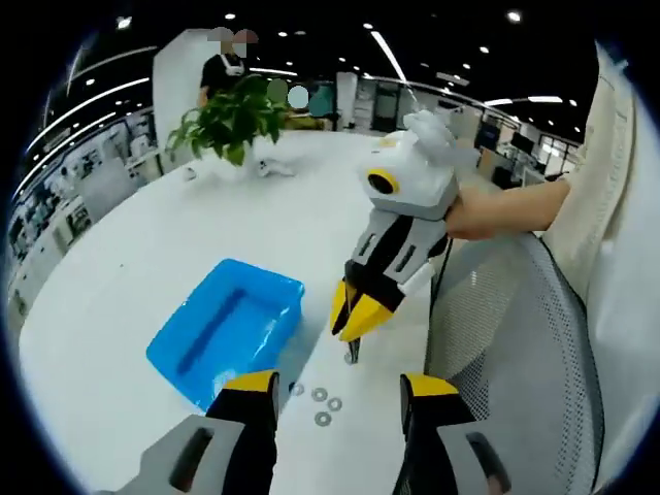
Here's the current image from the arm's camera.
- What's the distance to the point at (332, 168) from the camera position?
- Depth: 68.7 centimeters.
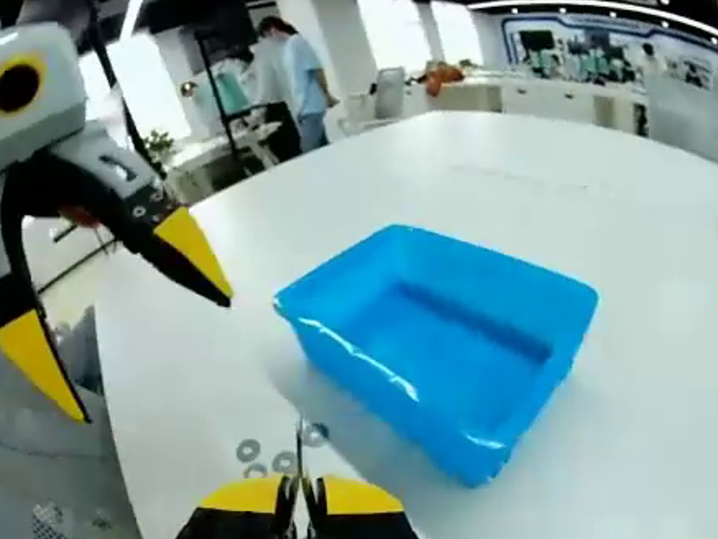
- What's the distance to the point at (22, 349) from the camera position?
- Depth: 7.8 centimeters.
